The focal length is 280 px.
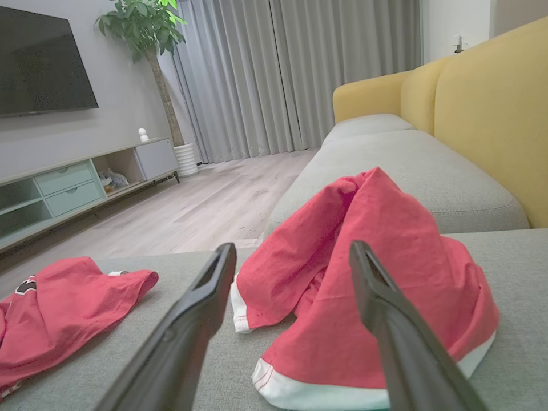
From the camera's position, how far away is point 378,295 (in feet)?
0.25

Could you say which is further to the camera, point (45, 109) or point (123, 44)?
point (123, 44)

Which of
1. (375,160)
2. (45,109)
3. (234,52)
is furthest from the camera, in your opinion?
(234,52)

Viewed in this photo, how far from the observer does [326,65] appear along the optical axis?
131.37 inches

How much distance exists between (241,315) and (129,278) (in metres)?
0.18

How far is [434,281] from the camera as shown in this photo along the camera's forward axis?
18.1cm

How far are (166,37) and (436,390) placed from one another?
3571mm

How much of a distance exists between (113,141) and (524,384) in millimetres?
3211

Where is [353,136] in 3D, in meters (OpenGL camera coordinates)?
(0.451, 0.387, -1.608)

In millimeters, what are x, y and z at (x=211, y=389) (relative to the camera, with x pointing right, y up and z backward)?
(-50, -145, -213)

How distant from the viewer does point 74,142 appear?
8.020 ft

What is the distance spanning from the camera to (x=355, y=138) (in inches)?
56.06

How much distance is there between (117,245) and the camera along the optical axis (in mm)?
1705

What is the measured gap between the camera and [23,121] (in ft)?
6.90

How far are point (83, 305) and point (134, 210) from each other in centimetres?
226.6

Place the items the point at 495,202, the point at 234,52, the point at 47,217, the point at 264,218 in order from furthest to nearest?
the point at 234,52 → the point at 47,217 → the point at 264,218 → the point at 495,202

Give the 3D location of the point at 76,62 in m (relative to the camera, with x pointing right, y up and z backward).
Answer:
(-1.628, 1.176, -2.448)

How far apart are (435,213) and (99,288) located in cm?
58.8

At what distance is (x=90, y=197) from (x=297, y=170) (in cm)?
166.4

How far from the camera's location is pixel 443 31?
215.7cm

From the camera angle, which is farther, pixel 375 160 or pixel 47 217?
pixel 47 217

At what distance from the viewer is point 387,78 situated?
2.54 m

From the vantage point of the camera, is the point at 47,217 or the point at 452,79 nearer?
the point at 452,79
